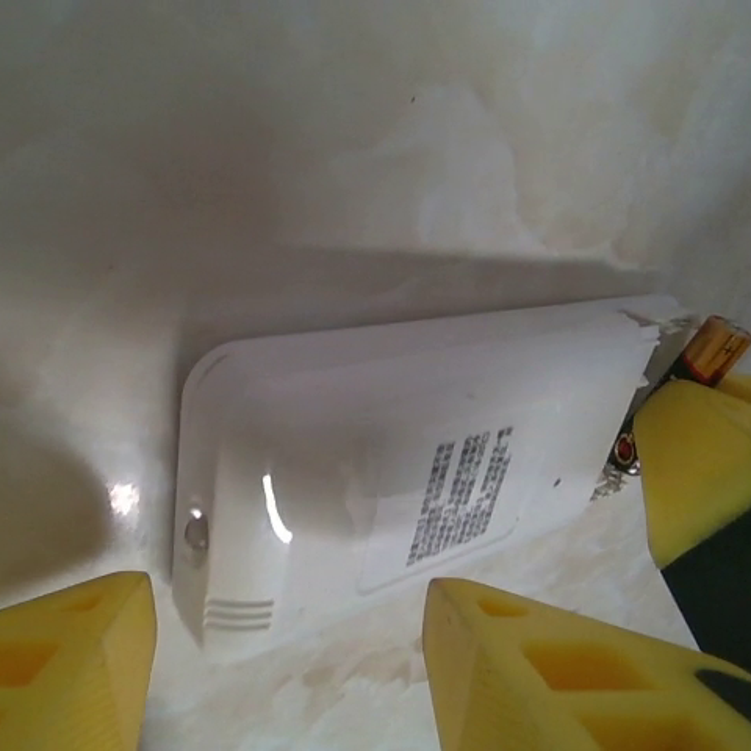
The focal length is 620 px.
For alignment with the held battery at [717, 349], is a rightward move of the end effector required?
yes
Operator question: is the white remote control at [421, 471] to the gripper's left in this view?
no
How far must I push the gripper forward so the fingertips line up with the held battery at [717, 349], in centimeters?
approximately 6.0 centimeters
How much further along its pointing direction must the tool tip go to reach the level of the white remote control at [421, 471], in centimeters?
approximately 1.6 centimeters
